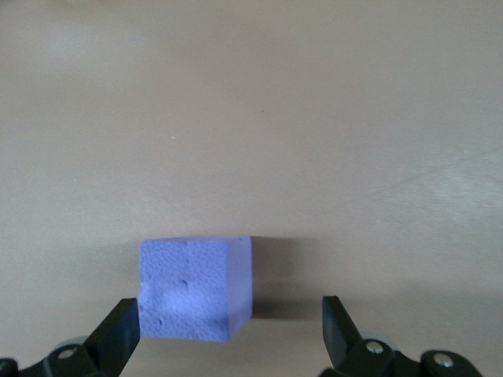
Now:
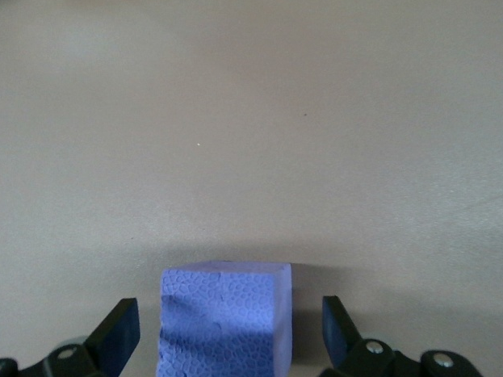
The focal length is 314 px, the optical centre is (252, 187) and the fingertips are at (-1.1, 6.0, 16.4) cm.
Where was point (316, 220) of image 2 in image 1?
[272, 200]
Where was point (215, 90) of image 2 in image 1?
[187, 88]
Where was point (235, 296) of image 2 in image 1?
[198, 259]
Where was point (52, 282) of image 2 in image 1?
[48, 261]
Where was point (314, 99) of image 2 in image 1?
[269, 97]
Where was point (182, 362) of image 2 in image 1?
[157, 312]
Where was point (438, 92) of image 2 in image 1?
[370, 90]
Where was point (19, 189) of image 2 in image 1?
[15, 179]
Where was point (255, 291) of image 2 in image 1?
[213, 255]
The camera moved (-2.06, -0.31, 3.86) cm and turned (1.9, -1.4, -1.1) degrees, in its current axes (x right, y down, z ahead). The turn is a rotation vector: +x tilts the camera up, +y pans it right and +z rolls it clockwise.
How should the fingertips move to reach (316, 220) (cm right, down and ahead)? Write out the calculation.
Same point in image 1: (272, 200)
Lens distortion: small
With the camera's turn undone = (272, 200) rotated by (-1.9, 1.4, 1.1) degrees = (279, 211)
Shift in x = 279 − 316 = -37 px
Pixels from centre = 279 − 252 = 27 px
Depth = (focal length × move right − pixels from centre × move ahead) / shift = (314 × (-2.06) − 27 × 3.86) / (-37) = (-646.84 − 104.22) / (-37) = -751.06 / (-37) = 20.3 cm
Right of the camera = (x − centre x) × depth / focal length = (316 − 252) × 20.3 / 314 = 4.1 cm
Down from the camera = (y − centre y) × depth / focal length = (220 − 187) × 20.3 / 314 = 2.1 cm
Offset = (right, down, depth) − fingertips = (4.1, 2.1, 20.3) − (-1.1, 6.0, 16.4) = (5.2, -3.9, 3.9) cm
Between the fingers? no
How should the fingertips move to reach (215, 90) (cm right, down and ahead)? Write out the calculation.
Same point in image 1: (187, 88)
Lens distortion: small
With the camera's turn undone = (187, 88) rotated by (-1.9, 1.4, 1.1) degrees = (197, 99)
Shift in x = 197 − 215 = -18 px
Pixels from centre = 197 − 252 = -55 px
Depth = (focal length × move right − pixels from centre × move ahead) / shift = (314 × (-2.06) − (-55) × 3.86) / (-18) = (-646.84 − (-212.3)) / (-18) = -434.54 / (-18) = 24.1 cm
Right of the camera = (x − centre x) × depth / focal length = (215 − 252) × 24.1 / 314 = -2.8 cm
Down from the camera = (y − centre y) × depth / focal length = (90 − 187) × 24.1 / 314 = -7.4 cm
Offset = (right, down, depth) − fingertips = (-2.8, -7.4, 24.1) − (-1.1, 6.0, 16.4) = (-1.7, -13.4, 7.7) cm
Between the fingers? no
